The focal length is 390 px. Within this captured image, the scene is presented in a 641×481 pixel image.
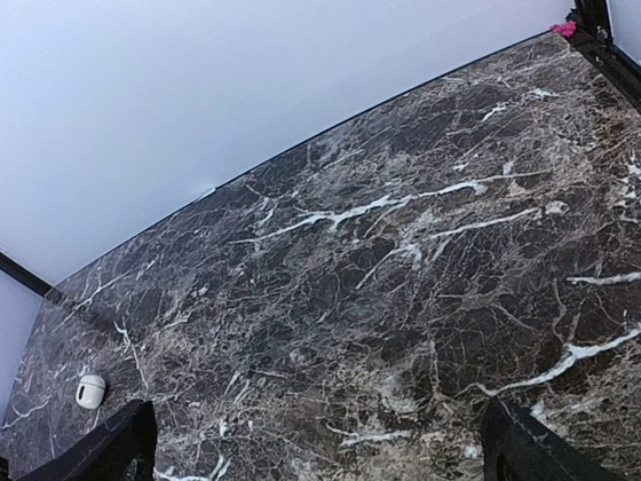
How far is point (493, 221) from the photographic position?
0.859 ft

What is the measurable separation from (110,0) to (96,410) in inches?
19.38

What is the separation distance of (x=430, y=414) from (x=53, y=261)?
0.86 m

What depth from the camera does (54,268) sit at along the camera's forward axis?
2.535 ft

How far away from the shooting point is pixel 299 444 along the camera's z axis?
24.8cm

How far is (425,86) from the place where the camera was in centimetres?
39.7

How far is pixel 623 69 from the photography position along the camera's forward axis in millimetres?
272

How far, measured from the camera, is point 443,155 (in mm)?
326

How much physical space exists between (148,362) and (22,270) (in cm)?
67.1

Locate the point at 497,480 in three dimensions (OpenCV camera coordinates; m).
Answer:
(0.046, 0.063, 0.083)

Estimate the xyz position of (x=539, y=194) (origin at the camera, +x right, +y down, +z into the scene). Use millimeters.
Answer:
(158, -32, 251)

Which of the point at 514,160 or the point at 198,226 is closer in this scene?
the point at 514,160

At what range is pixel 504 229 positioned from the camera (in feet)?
0.83

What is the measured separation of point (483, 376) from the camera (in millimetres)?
208

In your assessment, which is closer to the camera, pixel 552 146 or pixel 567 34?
pixel 552 146

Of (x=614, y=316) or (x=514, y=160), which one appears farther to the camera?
(x=514, y=160)

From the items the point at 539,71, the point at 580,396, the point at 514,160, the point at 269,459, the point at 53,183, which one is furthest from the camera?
the point at 53,183

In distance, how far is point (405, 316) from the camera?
0.860ft

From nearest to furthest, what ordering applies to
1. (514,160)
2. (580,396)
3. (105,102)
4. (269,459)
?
(580,396) → (269,459) → (514,160) → (105,102)

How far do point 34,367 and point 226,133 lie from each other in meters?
0.60

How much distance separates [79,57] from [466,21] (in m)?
0.47

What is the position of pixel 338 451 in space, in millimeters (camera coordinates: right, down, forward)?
(12, 138, 231)

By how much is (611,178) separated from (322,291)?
240 mm
